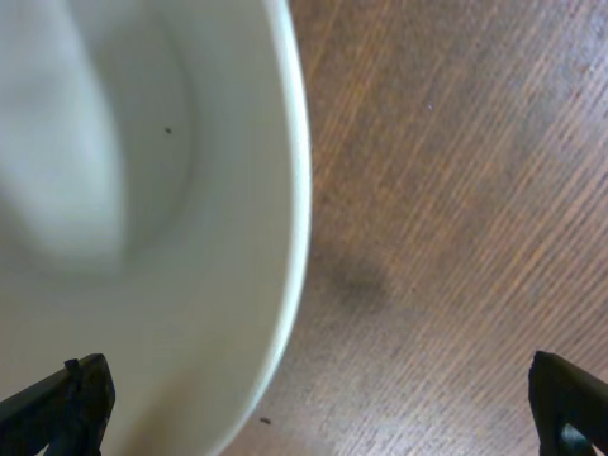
### Is it more than 0.3 meters from the camera to the surface at <366, 390>? (yes/no)
No

### camera to the surface at <537, 394> longer than camera to the surface at <57, 226>? (yes/no)
No

### Determine whether the surface at <465, 96> is positioned farther from the camera than the surface at <393, 283>. (yes/no)
No

### How far does the surface at <81, 120> lie from the point of view of this shot? No need to be exact.
The depth is 0.12 meters.

### Checking: how far is the surface at <153, 137> from my camera right now? No need to be exact.
Roughly 0.12 meters.

### Estimate, in the real 3D scene, the distance from the surface at <57, 226> to the surface at <366, 390>. No need to be exact.
~0.12 meters

